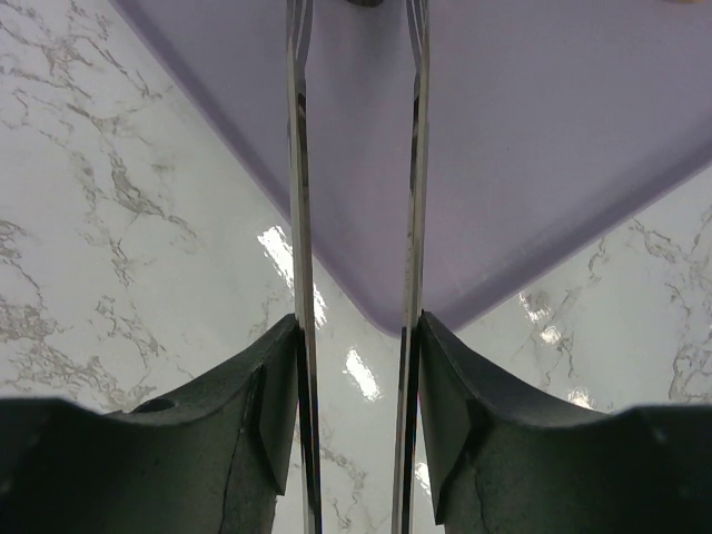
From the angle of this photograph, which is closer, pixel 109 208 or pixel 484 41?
pixel 484 41

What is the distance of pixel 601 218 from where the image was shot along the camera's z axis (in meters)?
0.212

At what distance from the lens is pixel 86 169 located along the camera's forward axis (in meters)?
0.209

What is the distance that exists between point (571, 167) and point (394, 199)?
0.085 metres

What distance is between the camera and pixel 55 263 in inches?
8.76

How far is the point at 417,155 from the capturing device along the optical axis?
20.4cm

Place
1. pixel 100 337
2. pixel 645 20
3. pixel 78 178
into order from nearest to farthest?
pixel 645 20, pixel 78 178, pixel 100 337

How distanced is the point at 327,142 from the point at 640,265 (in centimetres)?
17.0

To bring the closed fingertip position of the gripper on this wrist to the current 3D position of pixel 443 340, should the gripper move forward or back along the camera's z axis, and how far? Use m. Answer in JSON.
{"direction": "back", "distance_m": 0.034}

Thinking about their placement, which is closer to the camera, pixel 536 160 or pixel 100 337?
pixel 536 160

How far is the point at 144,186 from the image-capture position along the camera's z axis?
0.211 metres

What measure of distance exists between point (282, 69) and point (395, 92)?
5.2 centimetres

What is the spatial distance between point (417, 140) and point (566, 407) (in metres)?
0.153

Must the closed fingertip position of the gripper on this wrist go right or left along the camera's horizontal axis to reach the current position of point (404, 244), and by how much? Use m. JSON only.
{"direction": "right", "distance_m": 0.022}

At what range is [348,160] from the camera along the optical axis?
0.205 metres

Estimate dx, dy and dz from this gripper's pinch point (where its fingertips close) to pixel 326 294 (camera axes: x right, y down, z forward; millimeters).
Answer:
(-17, -5, 78)

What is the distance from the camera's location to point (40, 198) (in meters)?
0.213

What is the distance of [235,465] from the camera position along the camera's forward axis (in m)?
0.070

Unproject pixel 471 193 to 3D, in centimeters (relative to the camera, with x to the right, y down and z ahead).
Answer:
(5.2, -3.6, 20.9)

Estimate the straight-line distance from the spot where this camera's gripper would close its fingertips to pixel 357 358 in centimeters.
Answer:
9.4

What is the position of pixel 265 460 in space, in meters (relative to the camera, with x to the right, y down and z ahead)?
(-0.020, 0.040, 0.091)

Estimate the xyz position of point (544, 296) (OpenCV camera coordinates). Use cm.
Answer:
(9.5, 1.5, 22.8)

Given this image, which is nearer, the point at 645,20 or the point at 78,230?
the point at 645,20

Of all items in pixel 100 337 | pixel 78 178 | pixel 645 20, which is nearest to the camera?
pixel 645 20

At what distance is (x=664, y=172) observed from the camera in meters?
0.206

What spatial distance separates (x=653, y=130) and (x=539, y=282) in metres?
0.087

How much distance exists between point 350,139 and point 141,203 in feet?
0.352
